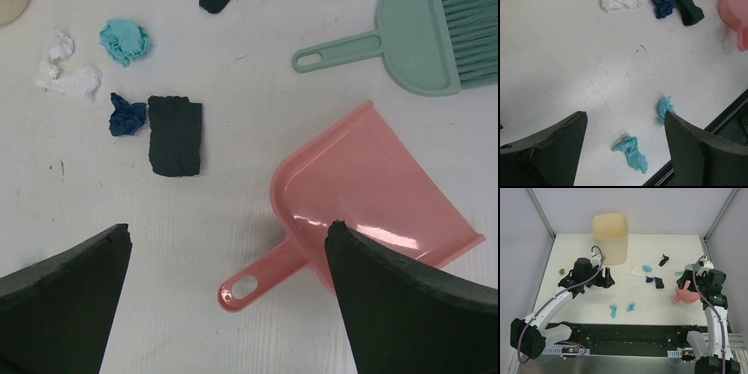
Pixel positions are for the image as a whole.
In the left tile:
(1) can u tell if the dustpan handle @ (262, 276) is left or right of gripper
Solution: Right.
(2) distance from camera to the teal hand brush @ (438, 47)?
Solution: 0.288 metres.
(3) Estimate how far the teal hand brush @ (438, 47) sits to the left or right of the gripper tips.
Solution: Right by 0.181 metres.
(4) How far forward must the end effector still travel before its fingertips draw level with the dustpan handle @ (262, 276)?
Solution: 0.041 metres.
